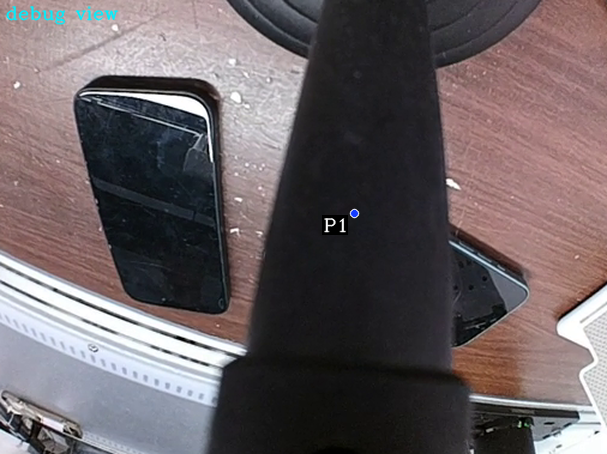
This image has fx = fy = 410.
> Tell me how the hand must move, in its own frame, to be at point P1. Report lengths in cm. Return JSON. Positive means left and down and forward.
{"left_cm": -0.1, "down_cm": -7.0, "forward_cm": -2.8}
